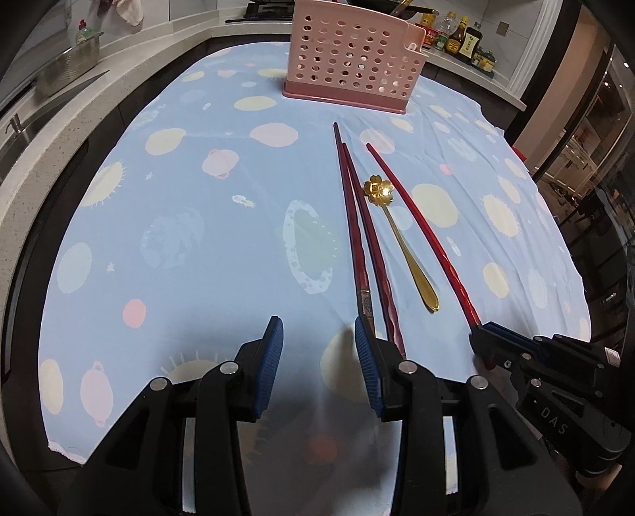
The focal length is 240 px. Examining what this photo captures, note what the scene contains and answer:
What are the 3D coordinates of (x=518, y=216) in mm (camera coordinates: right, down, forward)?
(263, -54, 238)

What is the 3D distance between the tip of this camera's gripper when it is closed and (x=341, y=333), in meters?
0.019

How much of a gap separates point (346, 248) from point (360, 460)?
5.44 inches

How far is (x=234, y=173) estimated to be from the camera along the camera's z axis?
19.0 centimetres

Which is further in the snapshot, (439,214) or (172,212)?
(439,214)

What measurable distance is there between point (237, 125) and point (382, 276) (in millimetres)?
214

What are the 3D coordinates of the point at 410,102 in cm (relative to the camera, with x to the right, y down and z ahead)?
(16.3, -27.2, 34.3)

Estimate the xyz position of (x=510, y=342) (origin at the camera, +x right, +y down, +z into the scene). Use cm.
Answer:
(12.6, 5.5, 11.5)

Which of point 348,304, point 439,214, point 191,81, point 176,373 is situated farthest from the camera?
point 191,81

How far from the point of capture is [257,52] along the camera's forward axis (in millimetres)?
379

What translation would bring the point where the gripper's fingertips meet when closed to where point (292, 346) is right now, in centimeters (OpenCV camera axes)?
(-1.4, 1.6, 0.0)

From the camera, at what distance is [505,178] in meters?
0.283

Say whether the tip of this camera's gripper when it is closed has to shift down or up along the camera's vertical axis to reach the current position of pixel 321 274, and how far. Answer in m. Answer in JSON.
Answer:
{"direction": "up", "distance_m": 0.024}

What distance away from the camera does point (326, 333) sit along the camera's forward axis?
0.452 ft

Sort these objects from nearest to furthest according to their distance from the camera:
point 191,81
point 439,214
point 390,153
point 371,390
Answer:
1. point 371,390
2. point 439,214
3. point 390,153
4. point 191,81

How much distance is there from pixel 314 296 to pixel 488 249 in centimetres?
17.6

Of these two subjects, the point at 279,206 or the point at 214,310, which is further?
the point at 279,206

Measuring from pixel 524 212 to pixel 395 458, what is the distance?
0.338m

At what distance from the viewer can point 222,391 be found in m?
0.065

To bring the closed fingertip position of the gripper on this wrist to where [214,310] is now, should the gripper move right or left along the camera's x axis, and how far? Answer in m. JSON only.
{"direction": "left", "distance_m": 0.061}

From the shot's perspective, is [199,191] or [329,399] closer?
[329,399]

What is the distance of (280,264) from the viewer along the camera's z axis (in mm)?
156

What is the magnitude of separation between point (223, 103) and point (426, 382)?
341mm

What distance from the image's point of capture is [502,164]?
306 mm

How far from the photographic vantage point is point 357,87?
0.269 m

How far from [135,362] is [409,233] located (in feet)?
0.712

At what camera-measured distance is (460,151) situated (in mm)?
283
